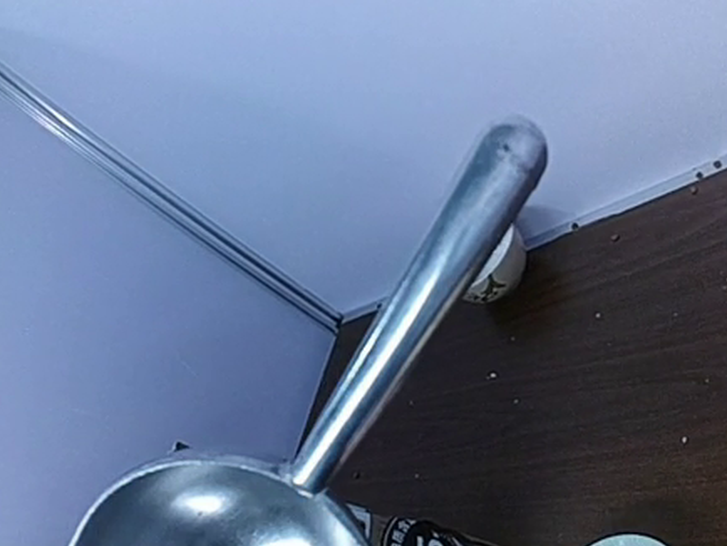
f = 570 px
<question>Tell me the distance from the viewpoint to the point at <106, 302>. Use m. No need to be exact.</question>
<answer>0.78m.</answer>
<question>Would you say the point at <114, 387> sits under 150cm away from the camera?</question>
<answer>Yes.</answer>
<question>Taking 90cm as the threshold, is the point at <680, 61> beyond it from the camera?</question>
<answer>No.</answer>
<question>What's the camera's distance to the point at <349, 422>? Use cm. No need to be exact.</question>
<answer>9cm.</answer>
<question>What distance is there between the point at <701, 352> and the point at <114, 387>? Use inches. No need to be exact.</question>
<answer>29in.</answer>
